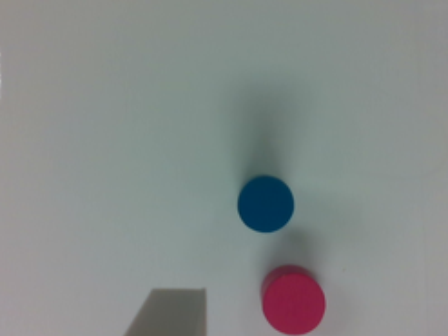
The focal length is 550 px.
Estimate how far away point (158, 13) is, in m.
0.339
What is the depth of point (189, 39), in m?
0.339
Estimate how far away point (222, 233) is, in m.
0.338
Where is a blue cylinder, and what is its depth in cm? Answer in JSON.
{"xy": [267, 204], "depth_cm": 28.1}
